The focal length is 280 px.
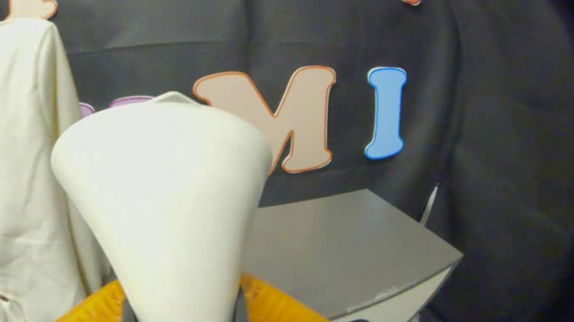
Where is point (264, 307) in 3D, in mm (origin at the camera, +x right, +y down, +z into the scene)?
(-4, 69, 100)

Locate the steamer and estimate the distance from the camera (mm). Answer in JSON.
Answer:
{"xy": [166, 214], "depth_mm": 91}

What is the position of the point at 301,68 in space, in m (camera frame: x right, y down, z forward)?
(0.049, -0.259, 0.661)

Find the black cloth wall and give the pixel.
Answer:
(492, 92)

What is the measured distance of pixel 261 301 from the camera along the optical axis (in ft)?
0.34

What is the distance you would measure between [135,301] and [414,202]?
1.08 m

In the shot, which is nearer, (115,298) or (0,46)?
(115,298)

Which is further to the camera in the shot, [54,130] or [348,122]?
[348,122]

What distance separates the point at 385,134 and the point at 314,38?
15.40 inches

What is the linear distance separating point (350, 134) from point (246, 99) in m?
0.32

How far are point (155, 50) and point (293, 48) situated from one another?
1.088 ft

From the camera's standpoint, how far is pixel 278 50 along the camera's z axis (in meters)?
0.62

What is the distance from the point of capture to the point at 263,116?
66.5 centimetres

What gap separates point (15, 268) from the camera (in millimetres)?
190

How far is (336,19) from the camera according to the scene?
2.132 ft

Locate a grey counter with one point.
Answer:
[345,256]

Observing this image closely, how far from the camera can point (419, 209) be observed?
1.02 m

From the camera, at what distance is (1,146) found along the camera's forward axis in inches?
6.50

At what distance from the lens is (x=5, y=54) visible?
0.495 feet
